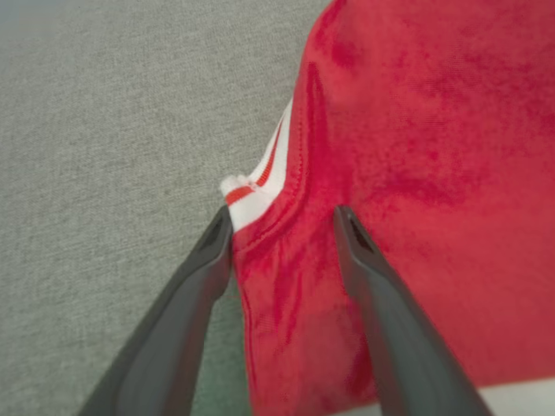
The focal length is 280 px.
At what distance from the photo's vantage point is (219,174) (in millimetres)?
114

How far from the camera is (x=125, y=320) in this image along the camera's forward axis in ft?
0.313

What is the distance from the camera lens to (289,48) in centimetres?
14.1

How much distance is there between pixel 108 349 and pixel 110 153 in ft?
0.264

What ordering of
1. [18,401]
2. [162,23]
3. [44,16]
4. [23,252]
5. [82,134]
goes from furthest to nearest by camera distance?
1. [44,16]
2. [162,23]
3. [82,134]
4. [23,252]
5. [18,401]

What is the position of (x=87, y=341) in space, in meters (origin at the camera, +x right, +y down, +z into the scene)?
(-0.064, 0.045, 0.094)

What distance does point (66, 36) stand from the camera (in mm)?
173

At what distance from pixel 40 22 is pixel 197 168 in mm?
195

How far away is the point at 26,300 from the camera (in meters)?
0.101

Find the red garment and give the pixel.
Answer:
(457,173)

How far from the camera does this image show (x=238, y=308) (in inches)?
3.82

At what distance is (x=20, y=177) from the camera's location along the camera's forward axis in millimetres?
125

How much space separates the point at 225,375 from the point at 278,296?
2.8cm

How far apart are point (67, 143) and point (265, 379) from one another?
0.438 feet

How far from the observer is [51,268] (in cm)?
10.5

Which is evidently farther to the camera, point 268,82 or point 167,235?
point 268,82

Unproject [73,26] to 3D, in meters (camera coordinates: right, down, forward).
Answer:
(-0.136, -0.121, 0.178)

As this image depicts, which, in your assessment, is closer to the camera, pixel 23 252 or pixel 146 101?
pixel 23 252
